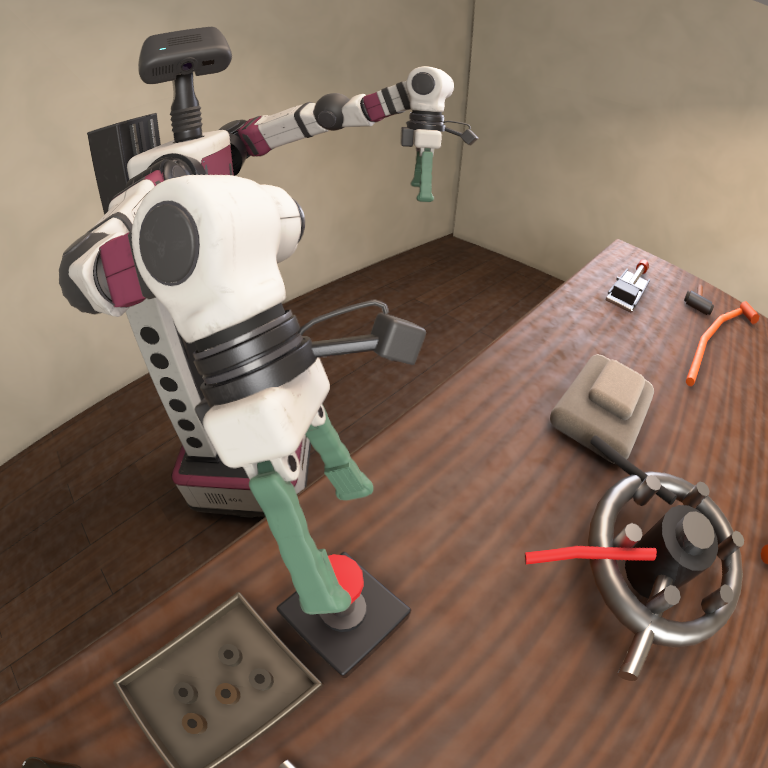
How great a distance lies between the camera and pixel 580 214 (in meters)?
2.401

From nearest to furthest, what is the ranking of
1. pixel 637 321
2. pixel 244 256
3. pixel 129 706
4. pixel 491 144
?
pixel 244 256, pixel 129 706, pixel 637 321, pixel 491 144

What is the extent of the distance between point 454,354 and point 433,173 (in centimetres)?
161.9

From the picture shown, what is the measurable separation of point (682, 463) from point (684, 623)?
0.356 metres

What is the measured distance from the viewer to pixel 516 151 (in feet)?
8.111

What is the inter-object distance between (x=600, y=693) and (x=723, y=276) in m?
2.664

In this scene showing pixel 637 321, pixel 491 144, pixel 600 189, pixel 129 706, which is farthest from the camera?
pixel 491 144

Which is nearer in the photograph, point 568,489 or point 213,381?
point 213,381

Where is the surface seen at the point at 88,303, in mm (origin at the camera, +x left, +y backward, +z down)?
(293, -316, -80)

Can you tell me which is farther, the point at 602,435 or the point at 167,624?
the point at 602,435

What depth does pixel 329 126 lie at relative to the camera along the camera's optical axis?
0.713 meters

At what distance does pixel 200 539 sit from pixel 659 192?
9.997 ft

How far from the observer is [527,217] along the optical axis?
2709 mm

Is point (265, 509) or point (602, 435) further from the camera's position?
point (602, 435)

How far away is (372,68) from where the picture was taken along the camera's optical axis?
1.839m

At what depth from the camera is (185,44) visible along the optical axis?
468 mm

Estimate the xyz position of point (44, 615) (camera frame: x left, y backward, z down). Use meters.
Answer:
(1.206, -0.882, 0.822)

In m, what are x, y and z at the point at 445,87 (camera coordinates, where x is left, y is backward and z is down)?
(-0.108, -0.562, -0.520)

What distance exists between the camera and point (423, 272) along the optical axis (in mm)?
2707

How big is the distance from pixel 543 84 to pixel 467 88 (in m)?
0.668

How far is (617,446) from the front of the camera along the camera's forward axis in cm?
57.0

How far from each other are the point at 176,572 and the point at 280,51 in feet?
7.467

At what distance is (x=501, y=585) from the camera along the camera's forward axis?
0.451 meters
